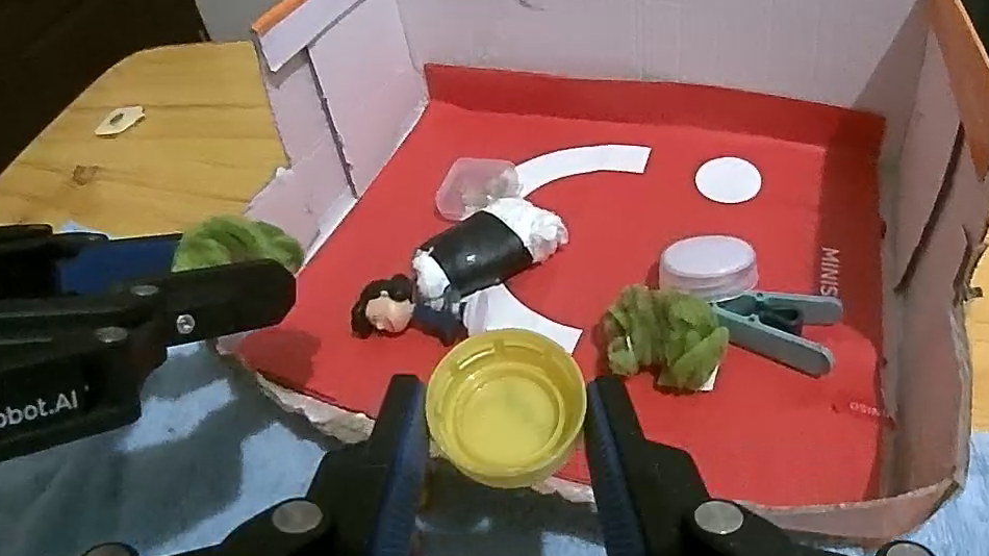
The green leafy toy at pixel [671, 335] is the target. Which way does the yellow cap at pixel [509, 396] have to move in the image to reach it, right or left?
right

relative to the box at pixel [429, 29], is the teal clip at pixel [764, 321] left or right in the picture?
right

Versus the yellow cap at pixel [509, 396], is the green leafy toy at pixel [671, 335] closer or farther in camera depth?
farther

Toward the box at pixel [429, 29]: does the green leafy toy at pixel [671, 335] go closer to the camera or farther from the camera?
farther

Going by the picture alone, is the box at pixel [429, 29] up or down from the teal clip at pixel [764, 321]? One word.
up

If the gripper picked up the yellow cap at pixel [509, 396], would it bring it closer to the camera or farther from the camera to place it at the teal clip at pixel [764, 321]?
farther

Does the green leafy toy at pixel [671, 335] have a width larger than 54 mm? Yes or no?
no

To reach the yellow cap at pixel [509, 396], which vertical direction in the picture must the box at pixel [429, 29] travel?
down

